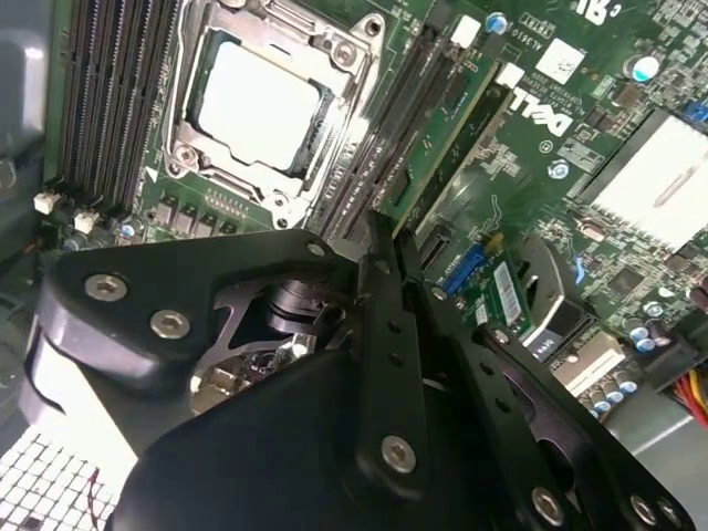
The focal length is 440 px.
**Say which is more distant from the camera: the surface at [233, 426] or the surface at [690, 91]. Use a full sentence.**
In this photo, of the surface at [233, 426] and the surface at [690, 91], the more distant one is the surface at [690, 91].

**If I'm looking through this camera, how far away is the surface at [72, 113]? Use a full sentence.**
The distance from the camera to the surface at [72, 113] is 19.5 cm.

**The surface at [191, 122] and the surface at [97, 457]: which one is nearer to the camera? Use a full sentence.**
Of the two, the surface at [191, 122] and the surface at [97, 457], the one nearest the camera is the surface at [97, 457].

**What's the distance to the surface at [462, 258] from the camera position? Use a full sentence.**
The surface at [462, 258] is at a depth of 20.8 cm.

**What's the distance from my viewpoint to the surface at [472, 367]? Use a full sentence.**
From the lens, the surface at [472, 367] is about 9.4 cm away.

